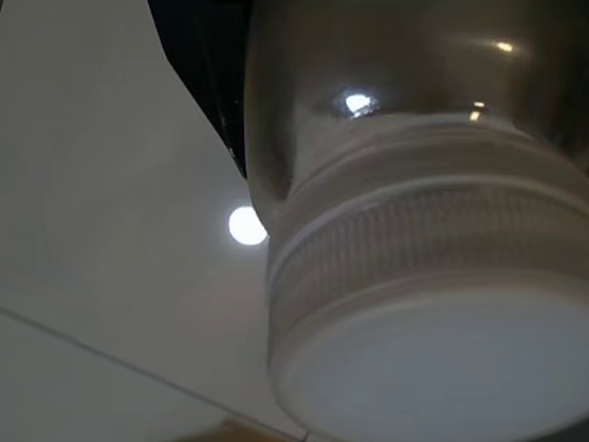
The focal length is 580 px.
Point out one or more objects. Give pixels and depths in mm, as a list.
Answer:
- white screw cap (444,330): 58 mm

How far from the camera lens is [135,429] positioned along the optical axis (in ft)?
2.921

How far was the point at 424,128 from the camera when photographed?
2.47 inches

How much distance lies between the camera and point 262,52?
71mm

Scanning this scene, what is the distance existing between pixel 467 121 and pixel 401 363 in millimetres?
28

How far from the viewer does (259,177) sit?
7.7 cm

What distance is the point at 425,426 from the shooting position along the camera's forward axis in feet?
0.239

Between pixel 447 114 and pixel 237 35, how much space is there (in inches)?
1.06

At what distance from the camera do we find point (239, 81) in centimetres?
7.6

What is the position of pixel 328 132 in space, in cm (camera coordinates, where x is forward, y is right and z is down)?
(6.7, 0.4, -1.0)

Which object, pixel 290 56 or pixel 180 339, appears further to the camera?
pixel 180 339

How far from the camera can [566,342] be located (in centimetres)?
5.9

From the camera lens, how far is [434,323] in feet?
0.187

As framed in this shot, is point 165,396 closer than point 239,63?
No

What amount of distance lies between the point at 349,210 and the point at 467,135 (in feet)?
0.049

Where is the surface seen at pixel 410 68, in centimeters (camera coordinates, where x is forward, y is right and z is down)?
(6.4, 1.3, -1.7)
